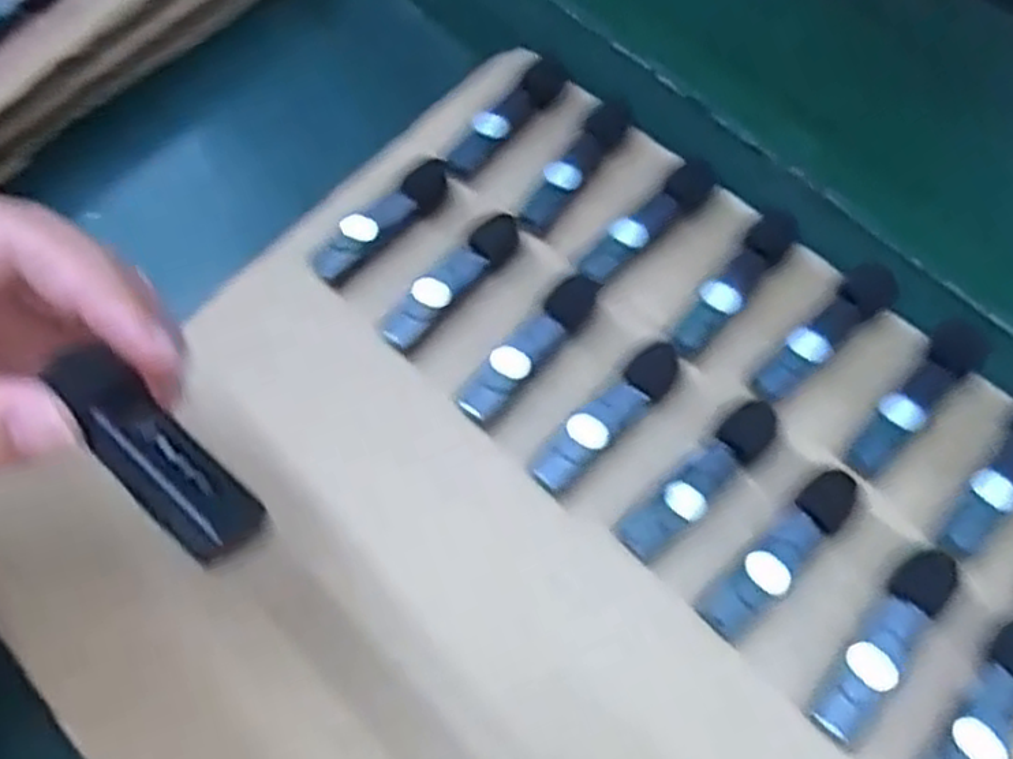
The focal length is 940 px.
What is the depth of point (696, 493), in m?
0.300
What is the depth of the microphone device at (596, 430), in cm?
31.9
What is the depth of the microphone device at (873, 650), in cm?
28.0
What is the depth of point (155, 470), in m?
0.193
